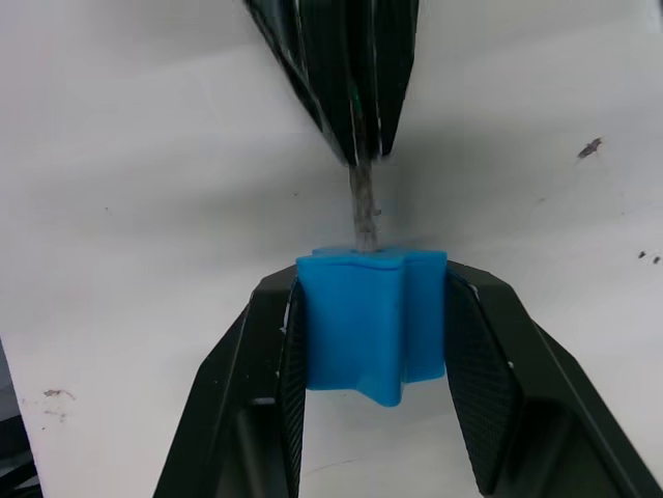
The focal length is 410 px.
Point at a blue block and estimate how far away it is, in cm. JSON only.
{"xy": [369, 323], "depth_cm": 7.9}
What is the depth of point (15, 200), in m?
0.11
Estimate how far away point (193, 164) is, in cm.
10.7
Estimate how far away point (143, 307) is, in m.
0.11
